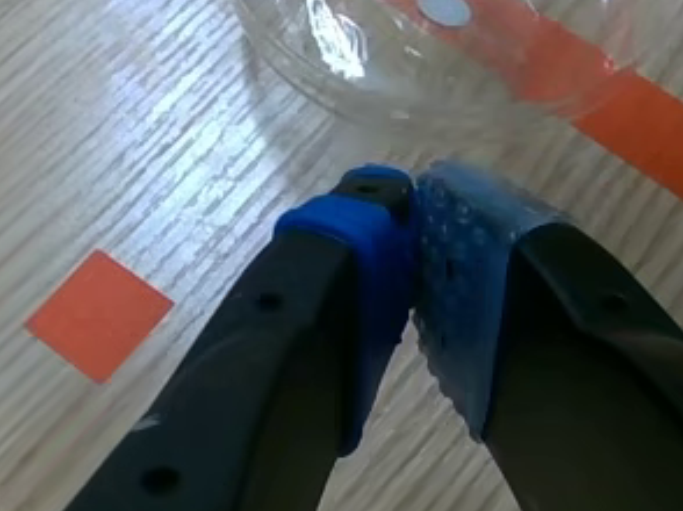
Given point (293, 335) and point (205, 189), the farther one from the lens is point (205, 189).
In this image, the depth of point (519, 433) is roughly 12.5 cm.
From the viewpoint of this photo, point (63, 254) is 17.7 cm away.
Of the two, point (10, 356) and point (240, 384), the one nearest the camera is point (240, 384).
